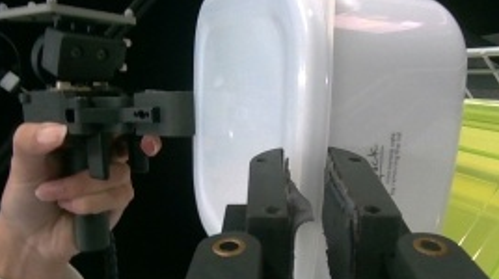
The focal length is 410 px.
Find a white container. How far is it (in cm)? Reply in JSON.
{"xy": [330, 58], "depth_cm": 10.3}
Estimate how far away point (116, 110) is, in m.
0.226
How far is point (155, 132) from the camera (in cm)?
22.0
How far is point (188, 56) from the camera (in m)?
1.159
